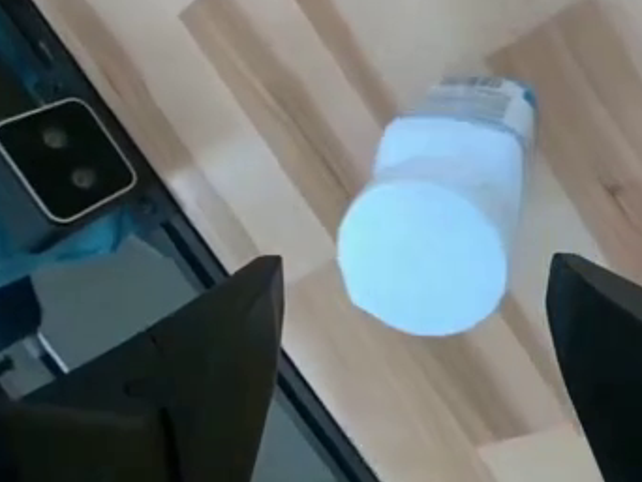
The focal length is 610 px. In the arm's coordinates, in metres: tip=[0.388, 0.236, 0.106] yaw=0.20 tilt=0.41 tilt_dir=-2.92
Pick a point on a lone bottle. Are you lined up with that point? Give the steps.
Lone bottle: pixel (434, 220)
Spot straight below the gripper: (459, 231)
Gap right in the image ≈ -0.005 m
Gap up in the image ≈ 0.002 m
Image right, in the arm's axes = (cos(yaw), sin(yaw)) = (cos(0.20), sin(0.20)) = (0.980, 0.199)
Image up, in the arm's axes = (-sin(yaw), cos(yaw)) = (-0.199, 0.980)
Move = gap right * image right + gap up * image up = -0.005 * (0.980, 0.199) + 0.002 * (-0.199, 0.980) = (-0.005, 0.001) m
Target = tip + move = (0.388, 0.236) + (-0.005, 0.001) = (0.383, 0.237) m
Length of the move = sqrt((-0.005)^2 + 0.001^2) = 0.005 m
Lined up (within 0.02 m)? 0.005 < 0.02, so yes
